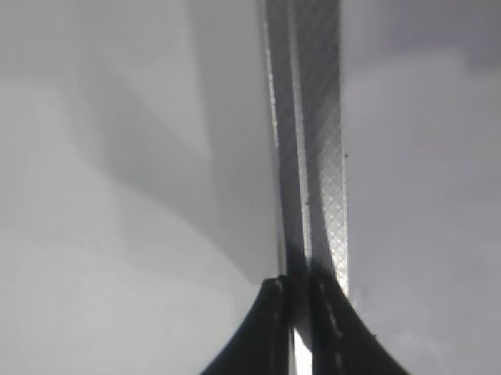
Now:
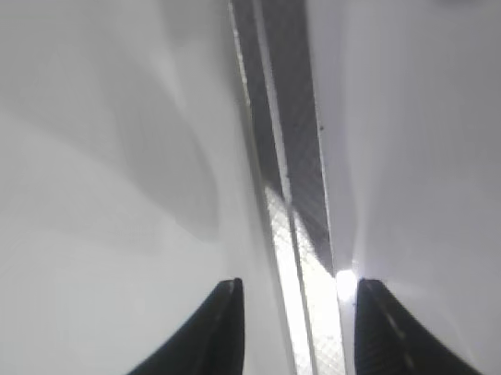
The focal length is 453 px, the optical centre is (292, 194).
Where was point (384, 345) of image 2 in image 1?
on the gripper
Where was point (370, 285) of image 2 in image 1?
on the gripper
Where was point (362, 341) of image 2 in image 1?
on the gripper
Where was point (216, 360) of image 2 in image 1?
on the gripper
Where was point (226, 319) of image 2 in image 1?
on the gripper
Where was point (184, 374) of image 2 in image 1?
on the gripper
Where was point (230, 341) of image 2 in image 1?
on the gripper
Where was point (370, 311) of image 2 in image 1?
on the gripper
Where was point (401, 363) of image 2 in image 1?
on the gripper
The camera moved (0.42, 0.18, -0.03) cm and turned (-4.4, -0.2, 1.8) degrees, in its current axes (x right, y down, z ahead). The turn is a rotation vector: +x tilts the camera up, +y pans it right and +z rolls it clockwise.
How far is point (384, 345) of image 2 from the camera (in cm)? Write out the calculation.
In image 1: it moves with the camera, so can't triangulate
Depth ≈ 9.1 cm
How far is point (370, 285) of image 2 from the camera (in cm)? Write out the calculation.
In image 1: it moves with the camera, so can't triangulate
Depth ≈ 11.5 cm
